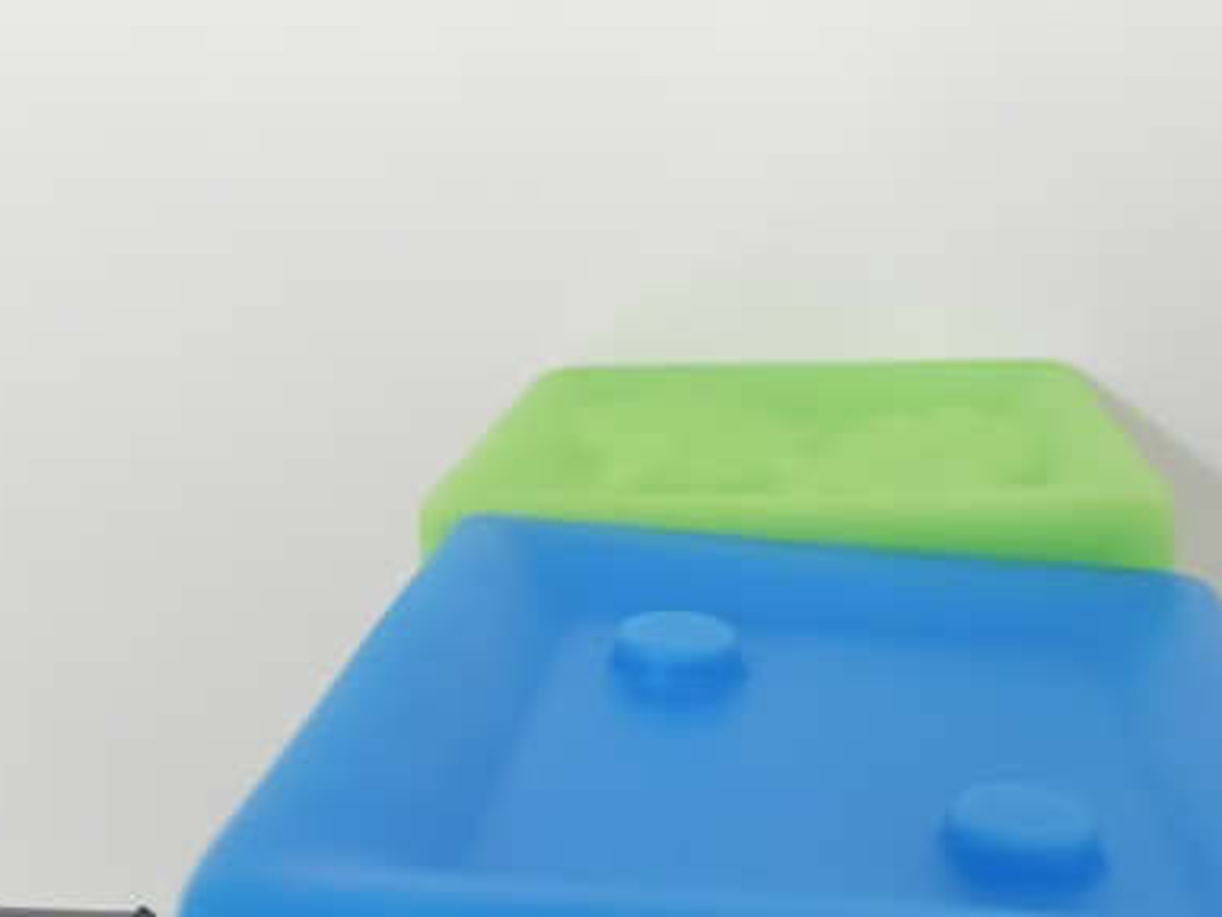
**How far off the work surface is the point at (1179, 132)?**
0.0cm.

